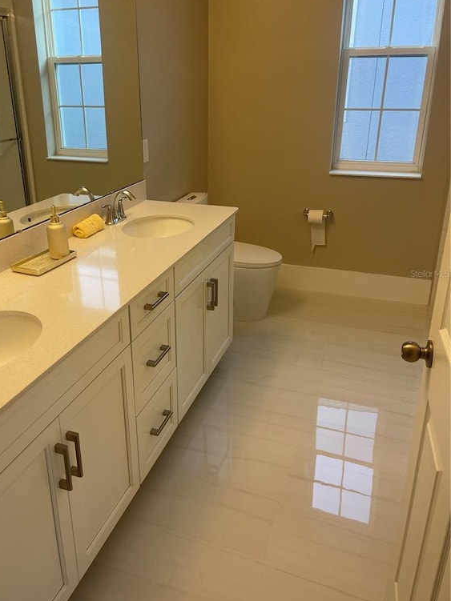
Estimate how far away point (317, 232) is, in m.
3.565
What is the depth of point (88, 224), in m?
2.122
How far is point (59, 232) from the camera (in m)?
1.796
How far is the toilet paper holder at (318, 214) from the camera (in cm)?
351.8
